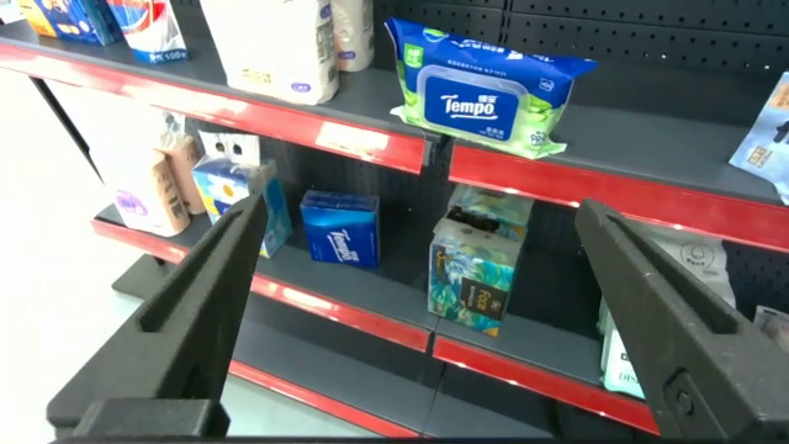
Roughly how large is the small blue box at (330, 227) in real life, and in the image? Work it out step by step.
Actual size ≈ 14.8 cm
Edge pixels: (305, 225), (377, 232)
Apparent size = √((377 - 305)² + (232 - 225)²) = 72 px
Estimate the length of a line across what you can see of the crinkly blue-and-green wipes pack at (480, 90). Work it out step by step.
Actual size ≈ 9.5 cm
Edge pixels: (470, 139), (490, 45)
Apparent size = √((490 - 470)² + (139 - 45)²) = 96 px
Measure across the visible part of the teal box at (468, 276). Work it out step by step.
Actual size ≈ 13.3 cm
Edge pixels: (431, 265), (511, 289)
Apparent size = √((511 - 431)² + (289 - 265)²) = 84 px
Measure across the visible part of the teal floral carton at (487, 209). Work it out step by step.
Actual size ≈ 13.4 cm
Edge pixels: (449, 200), (528, 220)
Apparent size = √((528 - 449)² + (220 - 200)²) = 81 px
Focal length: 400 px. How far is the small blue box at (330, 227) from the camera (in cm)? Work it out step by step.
Depth = focal length × actual size / apparent size = 400 × 14.8 / 72 = 82.2 cm
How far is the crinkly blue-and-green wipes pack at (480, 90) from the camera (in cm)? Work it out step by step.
Depth = focal length × actual size / apparent size = 400 × 9.5 / 96 = 39.6 cm
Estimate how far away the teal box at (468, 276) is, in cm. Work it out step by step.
Depth = focal length × actual size / apparent size = 400 × 13.3 / 84 = 63.3 cm
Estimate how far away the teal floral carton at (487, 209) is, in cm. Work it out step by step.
Depth = focal length × actual size / apparent size = 400 × 13.4 / 81 = 66.2 cm
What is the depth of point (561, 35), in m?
0.61
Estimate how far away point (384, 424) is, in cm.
104.0
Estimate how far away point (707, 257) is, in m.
0.69
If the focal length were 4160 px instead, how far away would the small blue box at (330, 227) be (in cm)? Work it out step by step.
Depth = focal length × actual size / apparent size = 4160 × 14.8 / 72 = 855.1 cm
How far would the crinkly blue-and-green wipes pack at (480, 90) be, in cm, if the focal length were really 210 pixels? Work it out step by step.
Depth = focal length × actual size / apparent size = 210 × 9.5 / 96 = 20.8 cm
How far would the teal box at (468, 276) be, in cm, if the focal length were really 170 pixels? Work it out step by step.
Depth = focal length × actual size / apparent size = 170 × 13.3 / 84 = 26.9 cm
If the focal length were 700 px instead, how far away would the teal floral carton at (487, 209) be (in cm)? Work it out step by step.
Depth = focal length × actual size / apparent size = 700 × 13.4 / 81 = 115.8 cm
